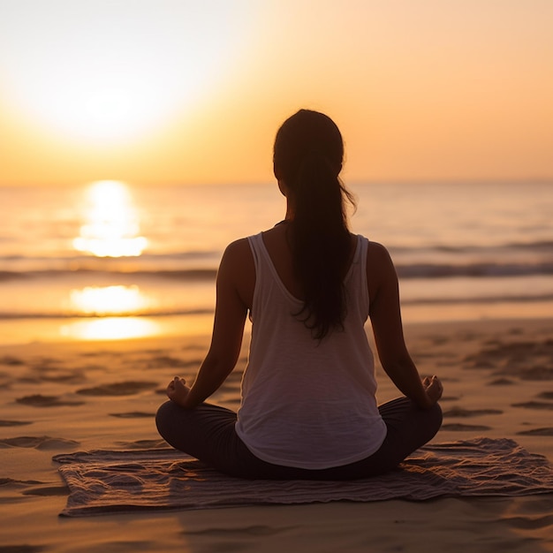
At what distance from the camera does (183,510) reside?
327 centimetres

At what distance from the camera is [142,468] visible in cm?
379

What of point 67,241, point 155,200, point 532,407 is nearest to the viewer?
point 532,407

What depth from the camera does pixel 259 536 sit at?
9.78 ft

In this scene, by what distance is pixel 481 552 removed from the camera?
284 centimetres

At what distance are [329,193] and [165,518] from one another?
1.29 m

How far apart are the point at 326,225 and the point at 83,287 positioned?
13190 millimetres

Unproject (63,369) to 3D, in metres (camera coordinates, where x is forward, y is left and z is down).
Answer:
(6.83, 1.61, 0.71)

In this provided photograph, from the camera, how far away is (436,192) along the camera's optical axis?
67.2m

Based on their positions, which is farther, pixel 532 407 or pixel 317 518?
pixel 532 407

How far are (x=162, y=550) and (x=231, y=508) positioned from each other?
0.44 meters

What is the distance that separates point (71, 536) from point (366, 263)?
1.40 meters

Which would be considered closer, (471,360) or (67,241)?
(471,360)

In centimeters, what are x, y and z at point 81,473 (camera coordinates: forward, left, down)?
(370, 80, 81)

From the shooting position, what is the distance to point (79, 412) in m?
5.14

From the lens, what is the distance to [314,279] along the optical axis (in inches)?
128

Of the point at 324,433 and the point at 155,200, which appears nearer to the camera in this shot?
the point at 324,433

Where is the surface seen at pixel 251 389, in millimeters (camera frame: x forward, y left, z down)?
(3428, 96, 428)

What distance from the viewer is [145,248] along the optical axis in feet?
80.6

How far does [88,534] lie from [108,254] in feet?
63.6

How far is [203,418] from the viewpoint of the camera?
3633mm

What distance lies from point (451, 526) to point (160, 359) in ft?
15.3

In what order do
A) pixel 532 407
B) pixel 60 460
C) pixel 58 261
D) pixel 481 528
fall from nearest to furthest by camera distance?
pixel 481 528
pixel 60 460
pixel 532 407
pixel 58 261
